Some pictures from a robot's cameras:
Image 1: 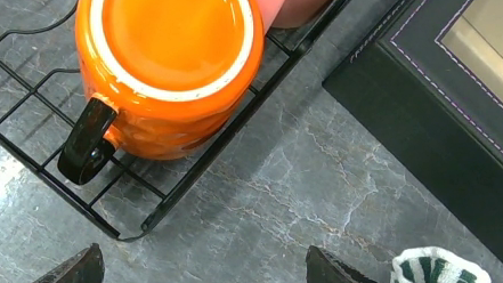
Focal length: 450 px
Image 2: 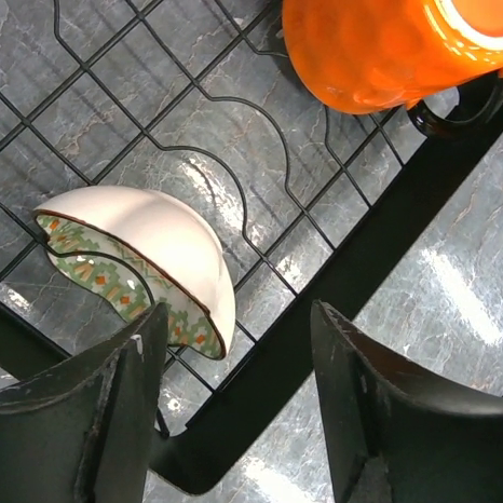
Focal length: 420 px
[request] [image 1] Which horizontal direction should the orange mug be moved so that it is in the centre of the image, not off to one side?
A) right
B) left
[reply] A
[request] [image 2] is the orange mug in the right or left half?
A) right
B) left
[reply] A
